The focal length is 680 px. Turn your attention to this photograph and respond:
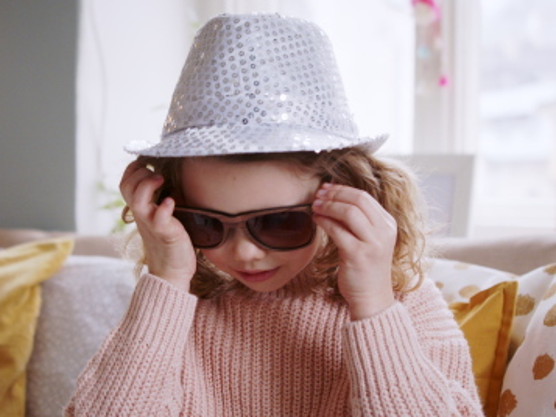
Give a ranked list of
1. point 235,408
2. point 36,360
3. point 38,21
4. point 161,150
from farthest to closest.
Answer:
point 38,21 > point 36,360 > point 235,408 > point 161,150

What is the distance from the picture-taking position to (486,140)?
2.31 metres

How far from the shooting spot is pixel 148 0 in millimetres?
2339

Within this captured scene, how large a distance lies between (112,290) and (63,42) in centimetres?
100

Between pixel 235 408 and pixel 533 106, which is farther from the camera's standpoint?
pixel 533 106

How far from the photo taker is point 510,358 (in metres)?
1.01

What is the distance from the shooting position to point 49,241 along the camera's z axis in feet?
4.79

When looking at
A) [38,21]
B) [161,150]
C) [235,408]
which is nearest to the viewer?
[161,150]

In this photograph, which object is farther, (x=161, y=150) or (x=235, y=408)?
(x=235, y=408)

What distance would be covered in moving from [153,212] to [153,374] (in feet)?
0.66

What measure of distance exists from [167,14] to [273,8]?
15.1 inches

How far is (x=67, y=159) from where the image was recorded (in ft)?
6.66

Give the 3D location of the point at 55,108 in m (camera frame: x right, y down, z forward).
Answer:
(-0.68, -0.31, 2.04)

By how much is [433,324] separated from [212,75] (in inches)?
16.7

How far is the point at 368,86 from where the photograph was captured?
243 centimetres

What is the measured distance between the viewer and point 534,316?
38.5 inches

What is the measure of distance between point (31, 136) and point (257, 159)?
148cm

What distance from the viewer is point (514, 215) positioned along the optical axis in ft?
7.46

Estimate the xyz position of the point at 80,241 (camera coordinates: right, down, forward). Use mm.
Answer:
(-503, 85, 1702)

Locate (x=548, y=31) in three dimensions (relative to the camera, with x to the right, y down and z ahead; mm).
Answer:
(844, -552, 2227)

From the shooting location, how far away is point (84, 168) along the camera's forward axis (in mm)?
2080

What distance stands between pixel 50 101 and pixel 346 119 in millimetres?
1444
